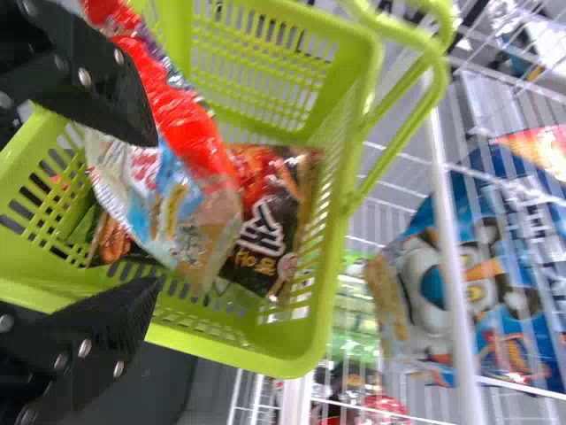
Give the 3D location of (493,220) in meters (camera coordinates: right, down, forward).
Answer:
(0.230, 0.012, 0.384)

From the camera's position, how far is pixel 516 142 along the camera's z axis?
39.7cm

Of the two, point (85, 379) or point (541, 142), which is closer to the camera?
point (85, 379)

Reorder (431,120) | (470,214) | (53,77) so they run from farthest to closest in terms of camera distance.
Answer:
(470,214) → (431,120) → (53,77)

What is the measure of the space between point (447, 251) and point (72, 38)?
0.23 m

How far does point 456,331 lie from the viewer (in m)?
0.21

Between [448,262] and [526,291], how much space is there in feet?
0.59

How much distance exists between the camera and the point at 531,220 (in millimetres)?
358

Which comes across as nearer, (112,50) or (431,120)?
(112,50)

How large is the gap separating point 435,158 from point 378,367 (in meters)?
0.56

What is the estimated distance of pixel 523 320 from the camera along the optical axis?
337 millimetres

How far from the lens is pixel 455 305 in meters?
0.21

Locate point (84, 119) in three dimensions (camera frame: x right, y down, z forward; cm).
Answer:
(-7.6, -3.4, 13.0)

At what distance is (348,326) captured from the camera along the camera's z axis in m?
0.71

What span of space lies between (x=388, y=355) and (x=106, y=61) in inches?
18.56

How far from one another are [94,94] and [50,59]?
0.02m

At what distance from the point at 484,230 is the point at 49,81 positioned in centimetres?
41.5

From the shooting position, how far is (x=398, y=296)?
1.495 ft

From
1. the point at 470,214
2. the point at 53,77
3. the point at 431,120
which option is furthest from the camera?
the point at 470,214

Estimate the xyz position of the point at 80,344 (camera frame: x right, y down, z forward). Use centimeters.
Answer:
(-6.7, 4.4, 11.2)

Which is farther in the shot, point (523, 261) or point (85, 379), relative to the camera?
point (523, 261)

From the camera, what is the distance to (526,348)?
0.33 m

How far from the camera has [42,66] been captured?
0.10 metres
